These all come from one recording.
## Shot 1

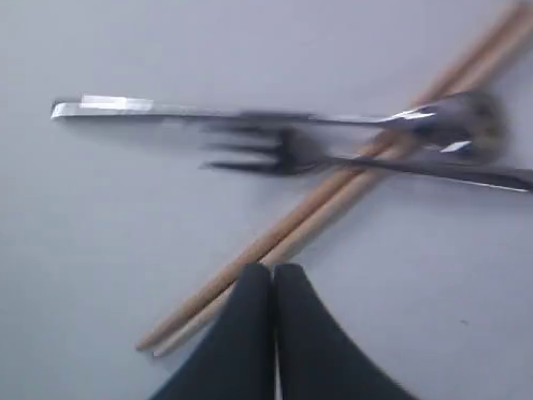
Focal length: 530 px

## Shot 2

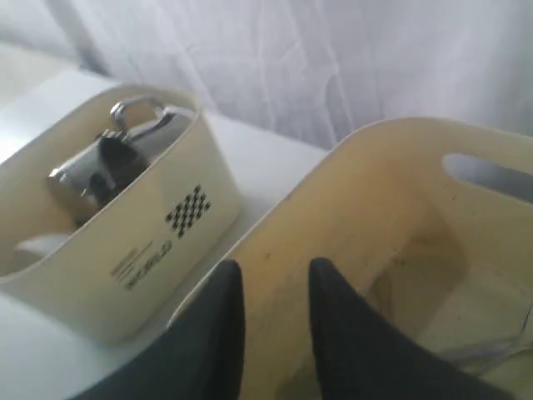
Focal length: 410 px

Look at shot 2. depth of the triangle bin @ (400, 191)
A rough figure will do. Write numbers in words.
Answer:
three hundred forty-three millimetres
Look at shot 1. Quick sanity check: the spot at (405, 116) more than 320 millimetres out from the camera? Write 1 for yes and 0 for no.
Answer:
0
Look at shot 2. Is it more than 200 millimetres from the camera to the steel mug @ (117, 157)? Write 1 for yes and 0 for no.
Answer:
1
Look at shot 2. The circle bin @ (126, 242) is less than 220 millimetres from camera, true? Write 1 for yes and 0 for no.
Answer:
0
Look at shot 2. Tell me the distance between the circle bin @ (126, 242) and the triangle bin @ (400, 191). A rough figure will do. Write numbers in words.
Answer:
two hundred thirty-three millimetres
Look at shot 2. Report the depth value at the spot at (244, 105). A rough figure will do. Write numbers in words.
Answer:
six hundred fifty-two millimetres
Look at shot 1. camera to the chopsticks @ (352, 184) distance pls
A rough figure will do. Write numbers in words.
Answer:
two hundred forty-one millimetres
